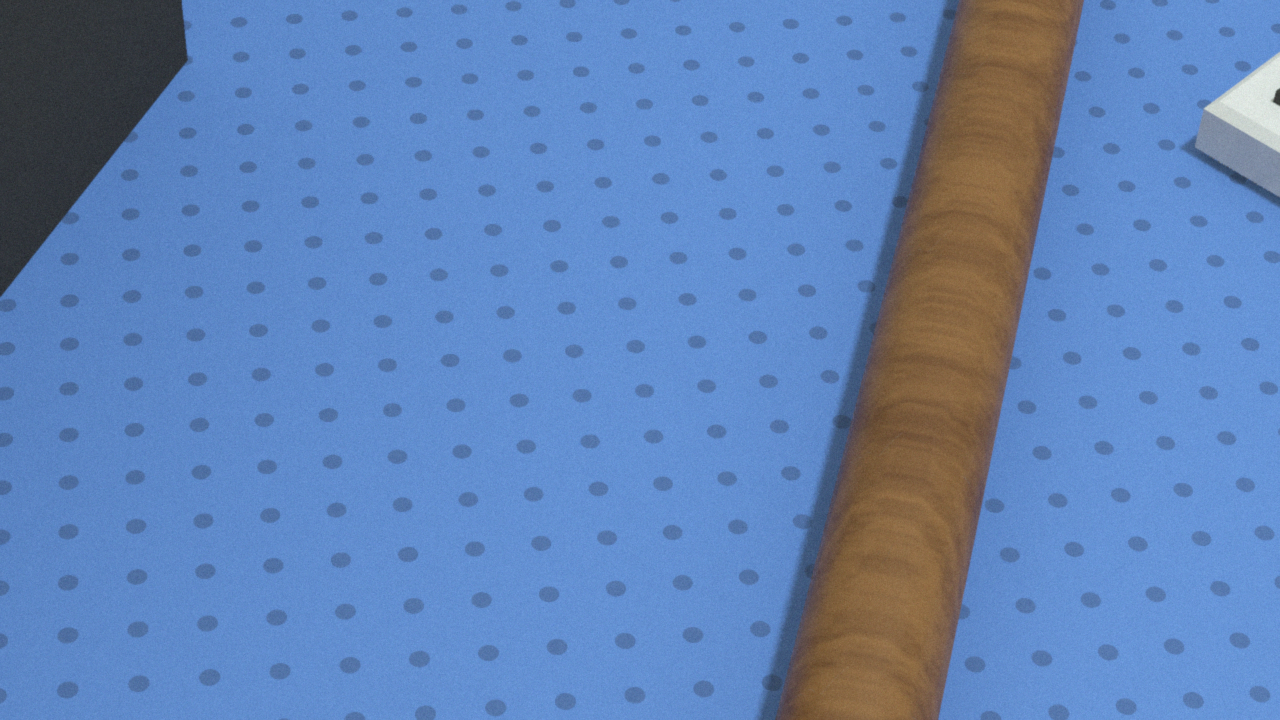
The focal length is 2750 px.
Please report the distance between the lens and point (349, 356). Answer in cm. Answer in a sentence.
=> Point (349, 356) sits about 50.6 cm away.
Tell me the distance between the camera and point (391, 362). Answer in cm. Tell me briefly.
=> Maybe 50.5 cm.
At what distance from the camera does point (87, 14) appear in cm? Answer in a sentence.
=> The camera is 51.5 cm from point (87, 14).
